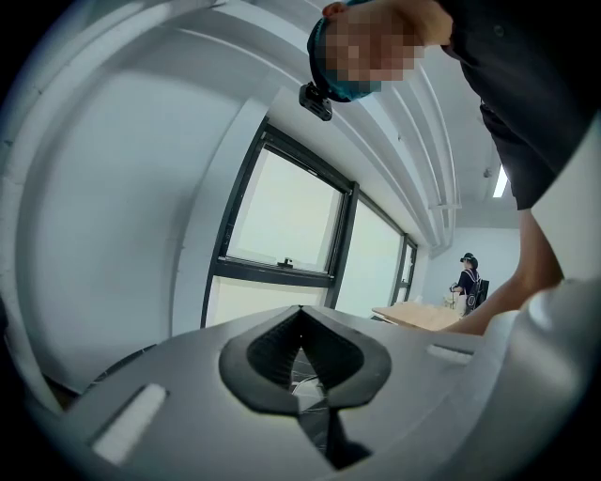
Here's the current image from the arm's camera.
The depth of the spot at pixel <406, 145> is 31.6 in.
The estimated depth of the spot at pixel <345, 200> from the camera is 46.4 in.
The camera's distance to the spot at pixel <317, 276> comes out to 40.9 in.
